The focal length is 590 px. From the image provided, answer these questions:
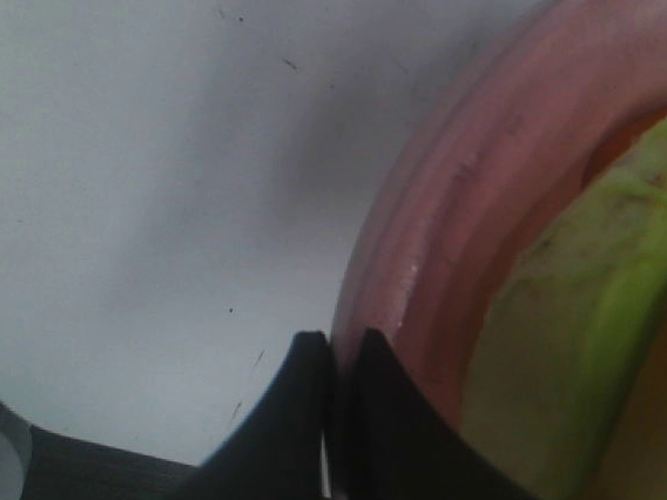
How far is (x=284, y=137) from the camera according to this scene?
0.715 feet

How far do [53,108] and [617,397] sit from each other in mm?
182

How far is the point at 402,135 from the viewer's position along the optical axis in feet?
0.760

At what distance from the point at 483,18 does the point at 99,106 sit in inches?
5.79

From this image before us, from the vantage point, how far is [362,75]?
220 millimetres

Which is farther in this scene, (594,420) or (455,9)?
(455,9)

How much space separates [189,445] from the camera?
24.7 cm

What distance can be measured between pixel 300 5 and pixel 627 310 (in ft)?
0.486

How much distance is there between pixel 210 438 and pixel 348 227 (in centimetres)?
10.5

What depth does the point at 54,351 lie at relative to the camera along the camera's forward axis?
0.716ft

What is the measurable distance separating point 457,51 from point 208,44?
9.6 centimetres

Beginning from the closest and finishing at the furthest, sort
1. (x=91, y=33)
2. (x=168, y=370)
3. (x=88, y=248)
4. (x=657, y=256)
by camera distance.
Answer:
(x=657, y=256) → (x=91, y=33) → (x=88, y=248) → (x=168, y=370)

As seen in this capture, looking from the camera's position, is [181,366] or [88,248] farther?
[181,366]

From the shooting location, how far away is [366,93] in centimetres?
22.2

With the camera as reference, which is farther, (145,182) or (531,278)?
(145,182)

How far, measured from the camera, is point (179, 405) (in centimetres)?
24.0

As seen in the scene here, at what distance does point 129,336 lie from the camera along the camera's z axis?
224 millimetres

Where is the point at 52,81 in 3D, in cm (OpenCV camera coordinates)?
(-9.1, -5.5, 19.0)

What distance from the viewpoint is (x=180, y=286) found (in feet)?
0.735

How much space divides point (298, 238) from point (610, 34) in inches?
5.46

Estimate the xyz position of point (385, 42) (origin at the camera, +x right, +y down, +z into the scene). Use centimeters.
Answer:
(2.0, -7.8, 21.9)

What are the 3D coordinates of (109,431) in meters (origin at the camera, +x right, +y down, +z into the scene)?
(-0.087, 0.070, 0.234)

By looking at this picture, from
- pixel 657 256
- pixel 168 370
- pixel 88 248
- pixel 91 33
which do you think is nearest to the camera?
pixel 657 256
